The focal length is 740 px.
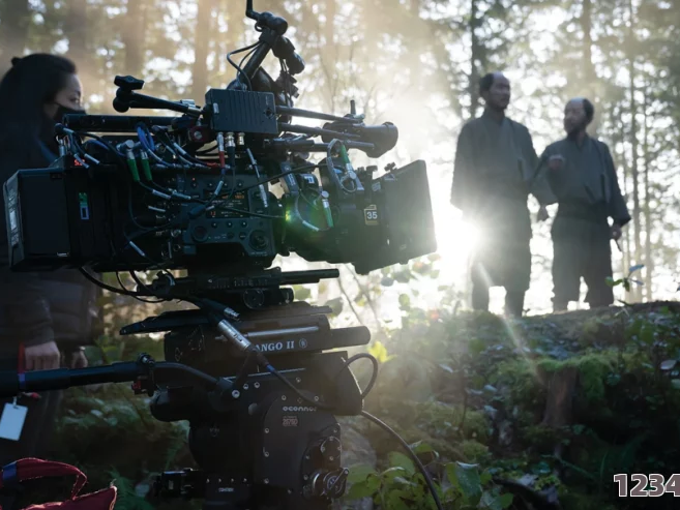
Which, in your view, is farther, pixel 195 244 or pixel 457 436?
pixel 457 436

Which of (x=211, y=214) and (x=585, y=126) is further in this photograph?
(x=585, y=126)

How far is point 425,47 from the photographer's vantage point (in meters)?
19.4

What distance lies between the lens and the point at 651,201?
26233 mm

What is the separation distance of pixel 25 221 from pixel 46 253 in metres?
0.12

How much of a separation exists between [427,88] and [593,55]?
4955 mm

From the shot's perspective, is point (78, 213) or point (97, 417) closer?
point (78, 213)

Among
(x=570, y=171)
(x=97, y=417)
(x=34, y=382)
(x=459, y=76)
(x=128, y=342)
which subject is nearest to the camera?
(x=34, y=382)

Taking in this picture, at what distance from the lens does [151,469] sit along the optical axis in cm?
457

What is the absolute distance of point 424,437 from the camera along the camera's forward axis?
4.49m

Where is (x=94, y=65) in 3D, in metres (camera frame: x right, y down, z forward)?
(-5.22, -4.04, 16.16)

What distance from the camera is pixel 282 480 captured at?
247 cm

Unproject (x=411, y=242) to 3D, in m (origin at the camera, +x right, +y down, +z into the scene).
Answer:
(0.27, -0.05, 2.76)

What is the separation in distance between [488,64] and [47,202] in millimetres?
19115

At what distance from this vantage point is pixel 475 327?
632 cm

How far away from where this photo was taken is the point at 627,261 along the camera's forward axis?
96.3 ft

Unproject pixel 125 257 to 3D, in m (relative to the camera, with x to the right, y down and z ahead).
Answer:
(-0.70, 0.01, 2.47)

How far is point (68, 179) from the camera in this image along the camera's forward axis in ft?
8.01

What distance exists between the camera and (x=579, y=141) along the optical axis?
762 centimetres

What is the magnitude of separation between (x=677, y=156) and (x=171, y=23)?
57.8ft

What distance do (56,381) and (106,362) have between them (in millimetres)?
2811

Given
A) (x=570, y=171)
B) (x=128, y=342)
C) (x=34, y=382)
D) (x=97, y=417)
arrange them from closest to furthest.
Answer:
1. (x=34, y=382)
2. (x=97, y=417)
3. (x=128, y=342)
4. (x=570, y=171)

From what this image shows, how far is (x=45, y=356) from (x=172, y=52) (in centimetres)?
1361
